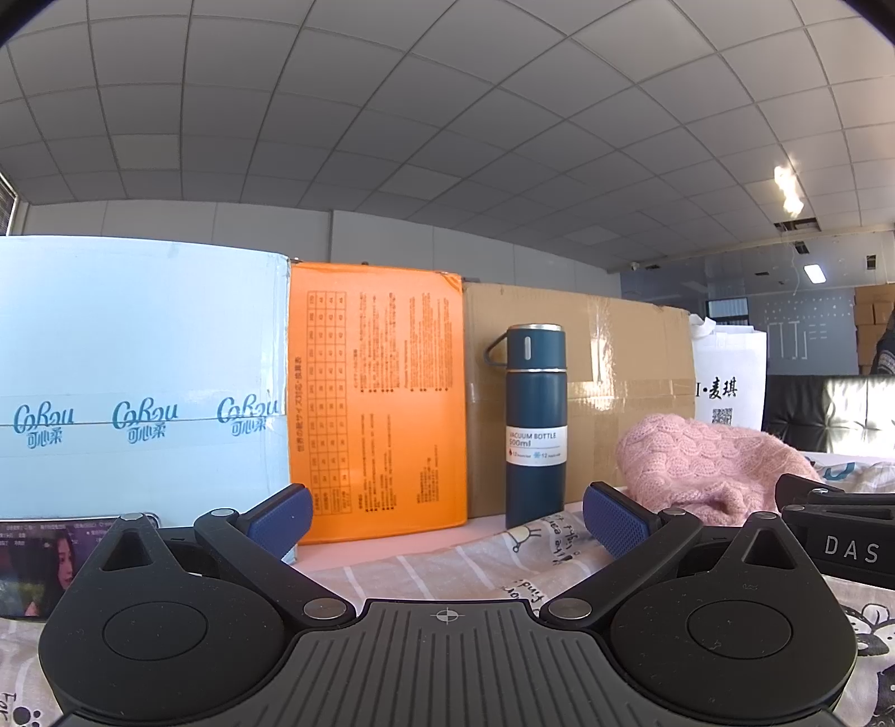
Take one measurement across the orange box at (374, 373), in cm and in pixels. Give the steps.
True span ≈ 28.9 cm
Edges: (372, 267), (379, 536)
Span in the image = sqrt((379 - 372)^2 + (536 - 267)^2) = 269 px
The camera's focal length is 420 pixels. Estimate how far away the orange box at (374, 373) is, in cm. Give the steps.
Depth = focal length * true span / span in the image = 420 * 28.9 / 269 = 45.1 cm
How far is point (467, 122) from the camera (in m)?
2.52
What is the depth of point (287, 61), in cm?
170.8
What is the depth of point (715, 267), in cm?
498.0
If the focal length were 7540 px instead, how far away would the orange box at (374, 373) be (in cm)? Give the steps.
Depth = focal length * true span / span in the image = 7540 * 28.9 / 269 = 810.1 cm
